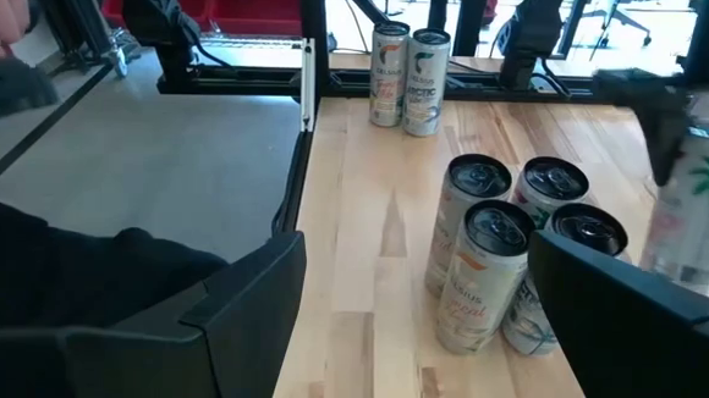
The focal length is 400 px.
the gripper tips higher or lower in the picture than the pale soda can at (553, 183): Lower.
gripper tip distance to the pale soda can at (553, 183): 0.256 m.
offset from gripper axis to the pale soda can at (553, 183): Right by 0.129 m, then down by 0.064 m.
